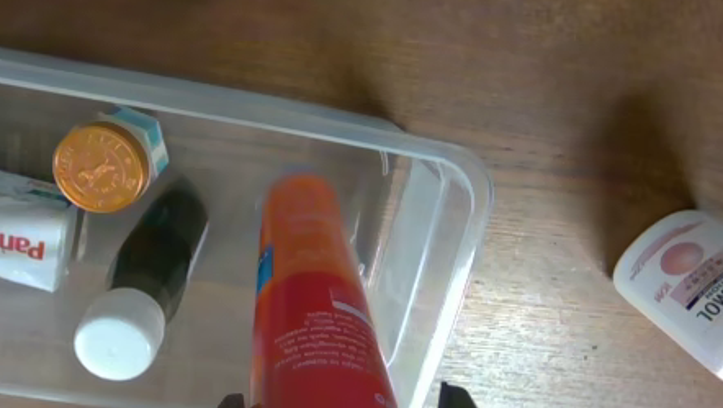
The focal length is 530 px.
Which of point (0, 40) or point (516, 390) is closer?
point (0, 40)

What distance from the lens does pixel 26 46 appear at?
0.251m

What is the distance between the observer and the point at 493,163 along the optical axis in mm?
302

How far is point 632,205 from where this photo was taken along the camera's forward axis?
0.322 metres

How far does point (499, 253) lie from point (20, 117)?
0.903 ft

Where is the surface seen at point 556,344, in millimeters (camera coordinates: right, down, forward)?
(125, 91, 350)

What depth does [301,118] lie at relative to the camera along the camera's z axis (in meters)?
0.187

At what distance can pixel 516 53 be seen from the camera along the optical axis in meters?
0.283

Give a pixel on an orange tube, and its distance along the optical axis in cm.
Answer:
(314, 321), 9.8 cm

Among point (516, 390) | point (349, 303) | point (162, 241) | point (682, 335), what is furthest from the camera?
point (516, 390)

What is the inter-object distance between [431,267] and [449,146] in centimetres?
5.9

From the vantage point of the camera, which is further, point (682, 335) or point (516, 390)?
point (516, 390)

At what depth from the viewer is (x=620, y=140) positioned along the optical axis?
0.307m

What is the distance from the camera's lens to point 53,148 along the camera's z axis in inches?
10.51

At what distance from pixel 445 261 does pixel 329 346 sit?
132mm

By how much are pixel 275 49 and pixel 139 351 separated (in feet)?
0.522

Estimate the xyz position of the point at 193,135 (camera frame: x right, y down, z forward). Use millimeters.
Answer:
(-89, -36, 276)

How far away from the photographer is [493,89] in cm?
28.8
